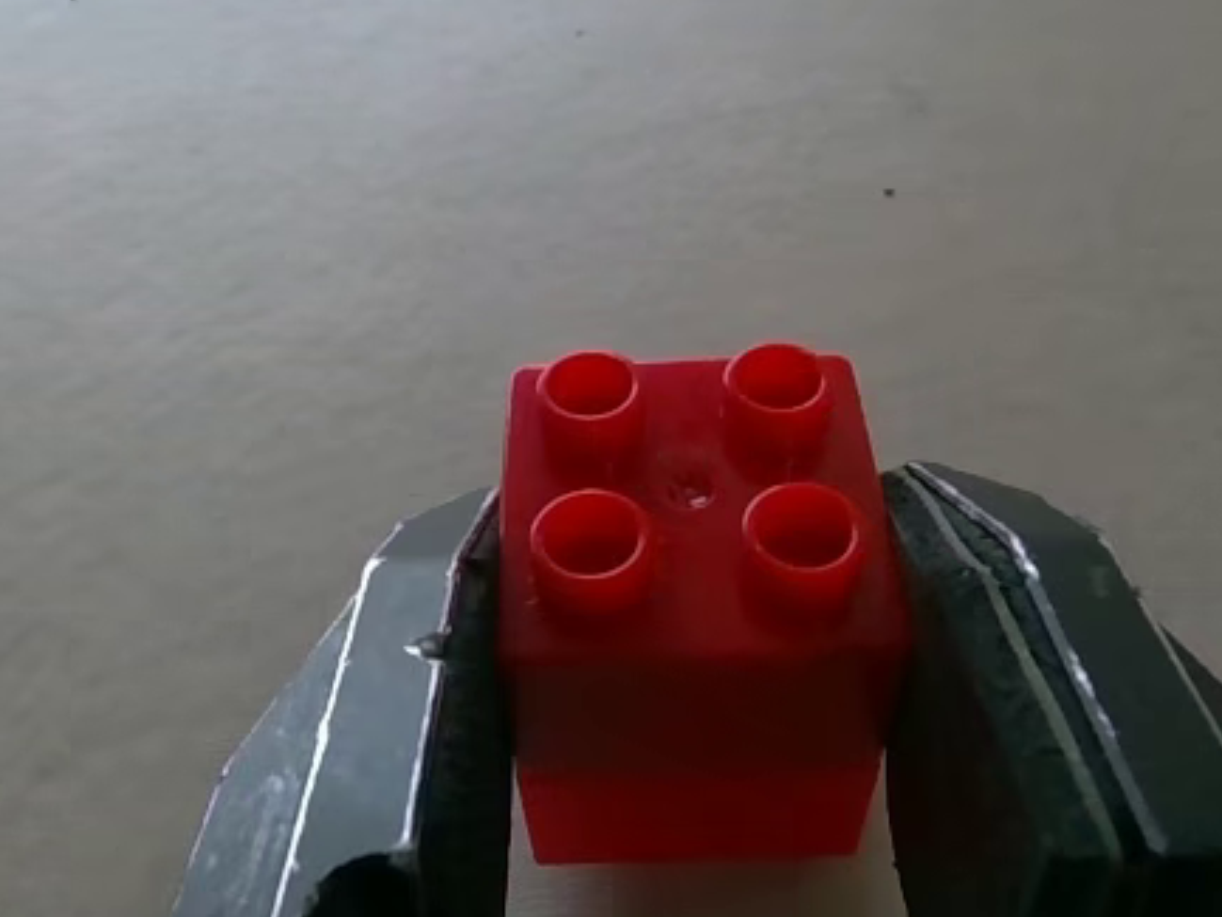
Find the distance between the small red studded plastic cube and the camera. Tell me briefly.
The small red studded plastic cube appears at a camera distance of 8.0 cm.
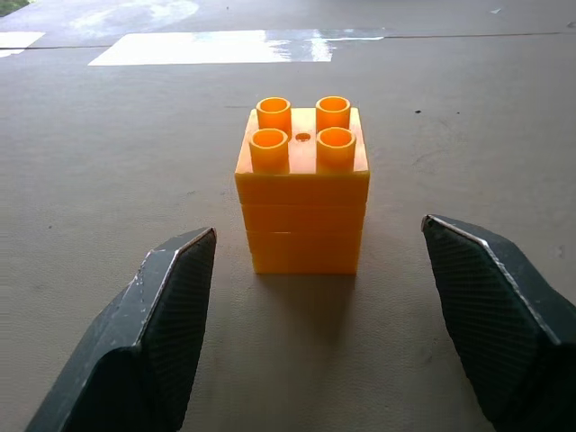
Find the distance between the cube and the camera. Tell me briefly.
The cube appears at a camera distance of 9.5 cm.
